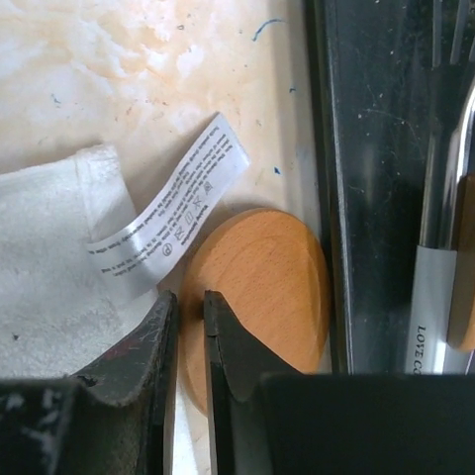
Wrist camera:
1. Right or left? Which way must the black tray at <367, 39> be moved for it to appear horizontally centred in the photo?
left
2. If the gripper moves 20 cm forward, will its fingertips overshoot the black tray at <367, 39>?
yes
